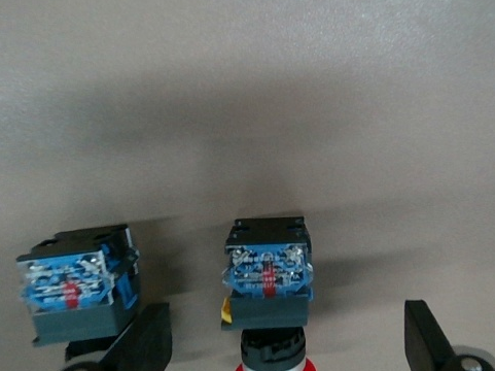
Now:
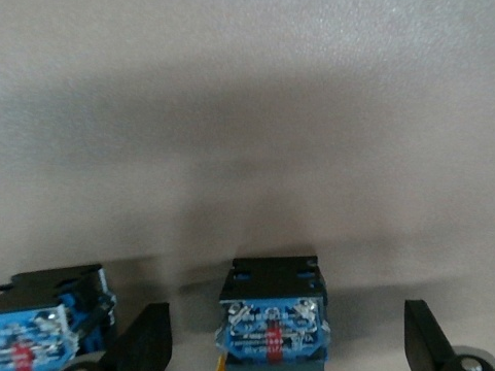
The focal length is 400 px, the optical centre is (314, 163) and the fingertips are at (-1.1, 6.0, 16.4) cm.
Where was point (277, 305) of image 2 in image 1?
[270, 249]
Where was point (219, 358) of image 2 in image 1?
[225, 296]
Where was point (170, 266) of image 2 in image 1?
[183, 225]
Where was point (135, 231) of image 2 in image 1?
[154, 197]
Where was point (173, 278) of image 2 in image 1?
[186, 235]
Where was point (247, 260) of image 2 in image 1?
[246, 219]
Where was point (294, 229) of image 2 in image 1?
[286, 196]
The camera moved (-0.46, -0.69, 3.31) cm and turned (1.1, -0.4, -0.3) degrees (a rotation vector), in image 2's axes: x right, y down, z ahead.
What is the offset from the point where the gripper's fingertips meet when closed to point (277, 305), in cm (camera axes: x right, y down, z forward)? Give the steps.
Match in image 1: (270, 249)
Lens distortion: small
Corrected for the turn = (270, 249) rotated by (-1.1, 0.4, 0.3) degrees = (272, 257)
Disparity in y = 257 - 305 = -48 px
Pixels from centre = 257 - 163 = 94 px
Depth = (focal length * move down - pixels from centre * move ahead) / disparity = (400 * (-0.69) - 94 * 3.31) / (-48) = (-276 - 311.14) / (-48) = -587.14 / (-48) = 12.2 cm
Right of the camera = (x - centre x) * depth / focal length = (277 - 314) * 12.2 / 400 = -1.1 cm
Down from the camera = (y - centre y) * depth / focal length = (305 - 163) * 12.2 / 400 = 4.3 cm
Offset = (right, down, depth) - fingertips = (-1.1, 4.3, 12.2) - (-1.1, 6.0, 16.4) = (0.0, -1.7, -4.2) cm
Between the fingers? no
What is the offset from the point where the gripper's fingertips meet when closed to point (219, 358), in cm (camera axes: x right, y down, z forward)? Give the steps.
Match in image 1: (225, 296)
Lens distortion: small
Corrected for the turn = (225, 296) rotated by (-1.1, 0.4, 0.3) degrees = (227, 304)
Disparity in y = 304 - 358 = -54 px
Pixels from centre = 304 - 163 = 141 px
Depth = (focal length * move down - pixels from centre * move ahead) / disparity = (400 * (-0.69) - 141 * 3.31) / (-54) = (-276 - 466.71) / (-54) = -742.71 / (-54) = 13.8 cm
Right of the camera = (x - centre x) * depth / focal length = (219 - 314) * 13.8 / 400 = -3.3 cm
Down from the camera = (y - centre y) * depth / focal length = (358 - 163) * 13.8 / 400 = 6.7 cm
Offset = (right, down, depth) - fingertips = (-3.3, 6.7, 13.8) - (-1.1, 6.0, 16.4) = (-2.2, 0.7, -2.6) cm
Between the fingers? maybe
